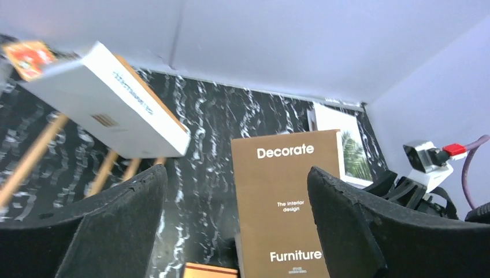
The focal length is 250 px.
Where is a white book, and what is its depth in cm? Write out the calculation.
Location: (109, 108)
Edge pixels: (59, 63), (185, 151)
Size in the image = sqrt((185 - 59)**2 + (151 - 63)**2) = 154 px
Actual size ~ 22.9 cm
Depth = focal length * actual size / size in the image = 250 * 22.9 / 154 = 37.2 cm
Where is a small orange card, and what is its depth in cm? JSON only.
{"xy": [29, 58], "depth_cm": 56.7}
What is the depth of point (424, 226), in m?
0.06
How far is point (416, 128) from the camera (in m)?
0.83
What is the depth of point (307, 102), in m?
0.88
